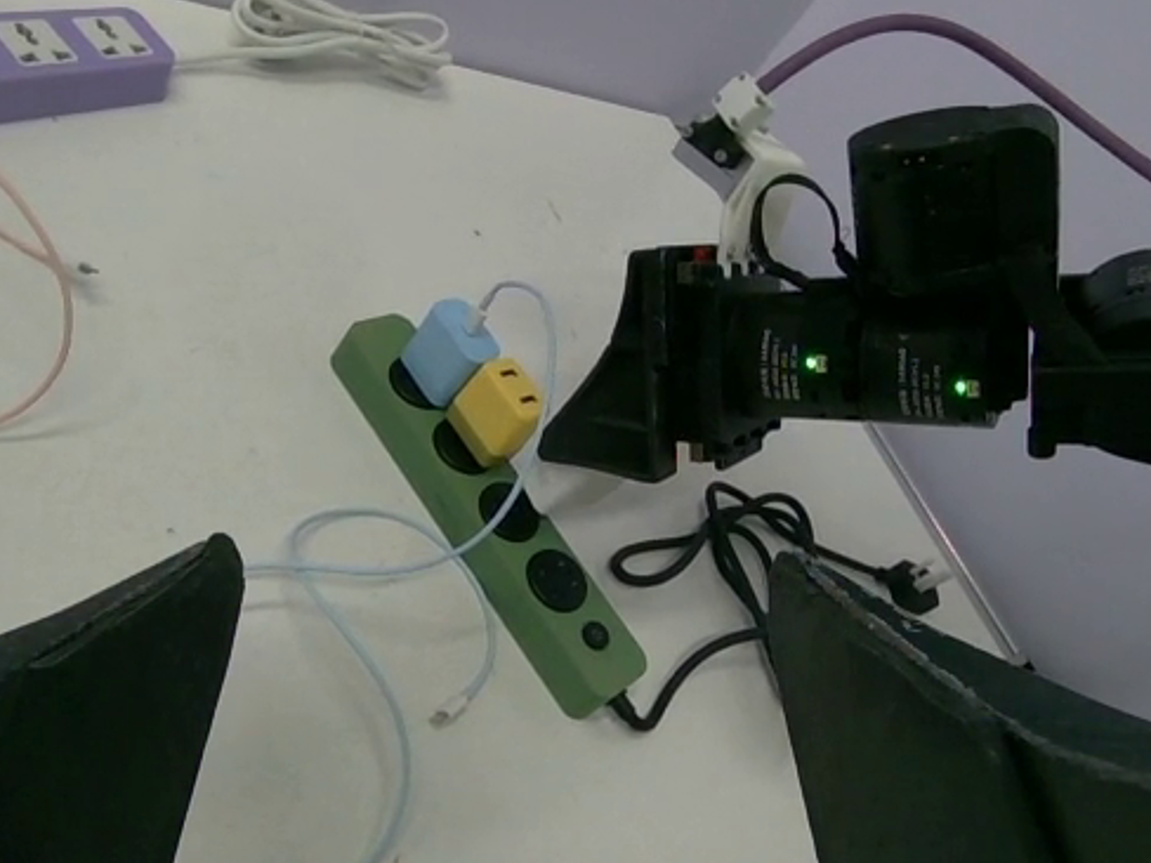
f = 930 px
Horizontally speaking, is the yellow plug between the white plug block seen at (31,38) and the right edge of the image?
yes
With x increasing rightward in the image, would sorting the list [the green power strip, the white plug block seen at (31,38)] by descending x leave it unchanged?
yes
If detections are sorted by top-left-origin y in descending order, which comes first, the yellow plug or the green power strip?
the green power strip
